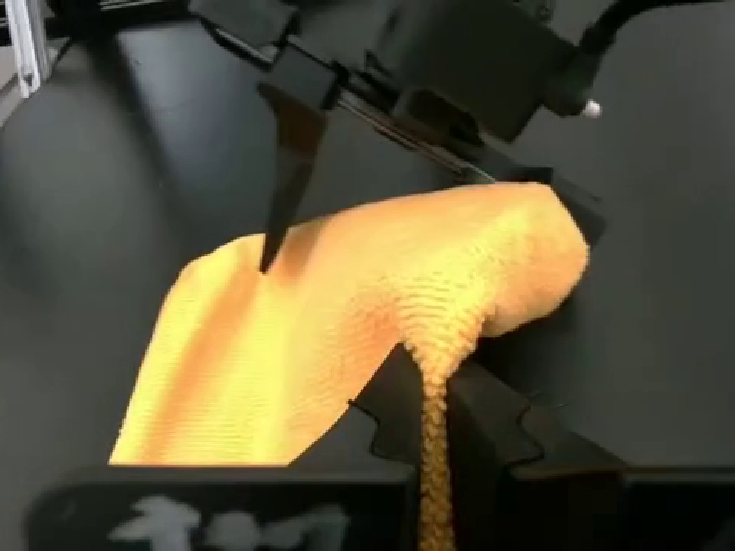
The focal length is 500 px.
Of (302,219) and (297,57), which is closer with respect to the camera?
(297,57)

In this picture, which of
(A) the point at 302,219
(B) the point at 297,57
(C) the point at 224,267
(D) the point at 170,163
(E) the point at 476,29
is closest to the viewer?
(E) the point at 476,29

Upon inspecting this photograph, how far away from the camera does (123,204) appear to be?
0.319 m

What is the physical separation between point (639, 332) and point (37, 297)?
31.2 cm

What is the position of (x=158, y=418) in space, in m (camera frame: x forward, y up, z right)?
(0.209, -0.060, -0.088)

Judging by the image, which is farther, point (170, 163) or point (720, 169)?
point (170, 163)

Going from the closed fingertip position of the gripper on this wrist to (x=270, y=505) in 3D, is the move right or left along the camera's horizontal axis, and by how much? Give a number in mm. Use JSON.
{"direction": "left", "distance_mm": 19}

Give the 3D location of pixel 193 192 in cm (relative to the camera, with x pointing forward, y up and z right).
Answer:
(31.5, 5.3, -11.0)

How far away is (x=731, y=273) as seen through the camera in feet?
0.723

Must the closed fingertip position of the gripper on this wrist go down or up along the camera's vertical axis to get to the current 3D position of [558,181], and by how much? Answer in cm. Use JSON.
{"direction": "up", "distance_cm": 6.4}

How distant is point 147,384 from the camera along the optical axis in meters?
0.219

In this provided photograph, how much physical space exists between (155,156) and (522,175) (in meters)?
0.251

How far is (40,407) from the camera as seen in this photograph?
0.774 ft

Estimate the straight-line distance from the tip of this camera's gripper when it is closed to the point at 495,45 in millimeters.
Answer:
114

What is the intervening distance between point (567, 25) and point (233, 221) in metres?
0.280

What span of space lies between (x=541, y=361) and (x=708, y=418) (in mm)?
63

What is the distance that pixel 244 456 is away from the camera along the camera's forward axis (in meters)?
0.194

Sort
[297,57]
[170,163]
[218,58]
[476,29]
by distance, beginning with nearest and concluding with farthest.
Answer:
[476,29] → [297,57] → [170,163] → [218,58]

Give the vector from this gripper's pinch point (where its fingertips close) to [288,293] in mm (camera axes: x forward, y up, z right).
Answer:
(127, 11, -49)

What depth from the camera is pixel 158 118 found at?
14.71 inches

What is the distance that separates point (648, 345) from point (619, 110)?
163mm

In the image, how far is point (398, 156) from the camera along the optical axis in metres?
0.304

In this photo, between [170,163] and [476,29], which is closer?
[476,29]

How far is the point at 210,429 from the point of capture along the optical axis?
20.7 cm

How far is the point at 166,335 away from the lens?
233 mm

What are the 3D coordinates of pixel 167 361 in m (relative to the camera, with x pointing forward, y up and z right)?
(0.222, -0.039, -0.090)

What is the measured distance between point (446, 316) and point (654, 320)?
0.520 ft
